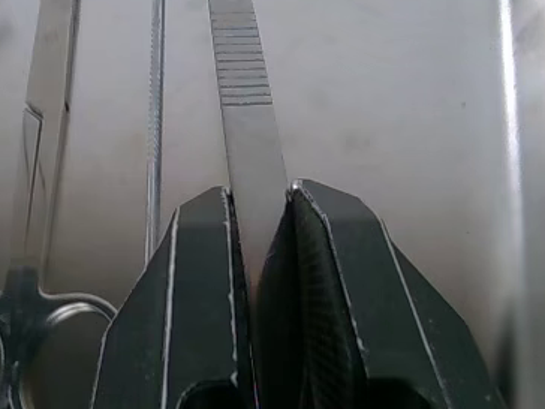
**Question:** Give me the depth of point <502, 140>. Answer in a sentence.
**Answer:** It's about 12.0 cm away.

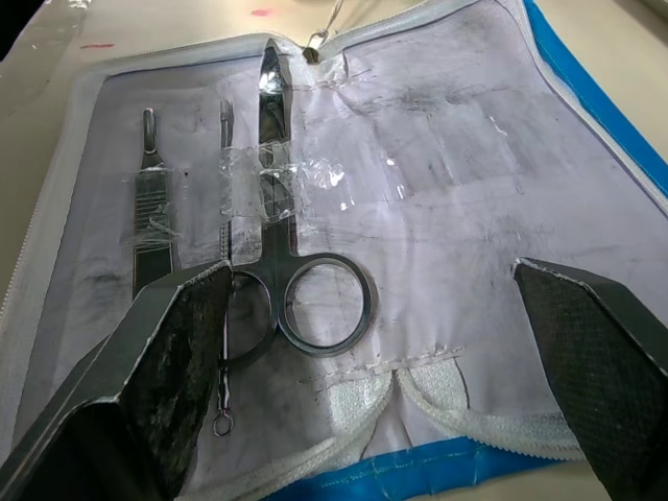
**Question:** Give me the depth of point <627, 432>. Answer in a sentence.
**Answer:** It's about 6.3 cm away.

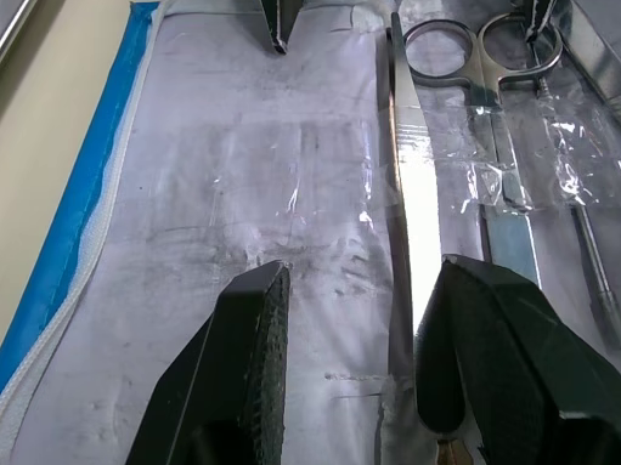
**Question:** Give me the depth of point <416, 364>. Answer in a sentence.
**Answer:** It's about 9.1 cm away.

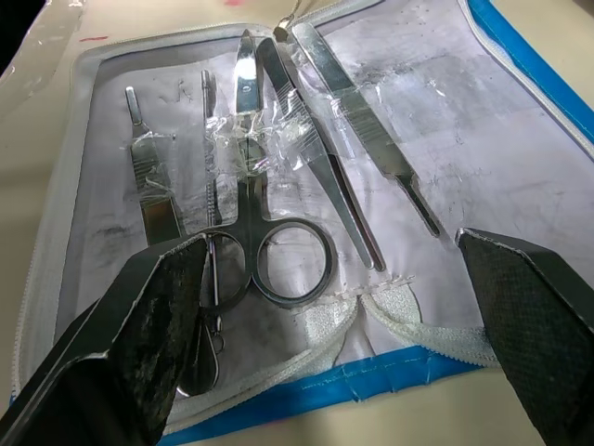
**Question:** Give me the depth of the scalpel-type handle located at <371, 140>. Answer in a sentence.
**Answer:** It's about 12.0 cm away.

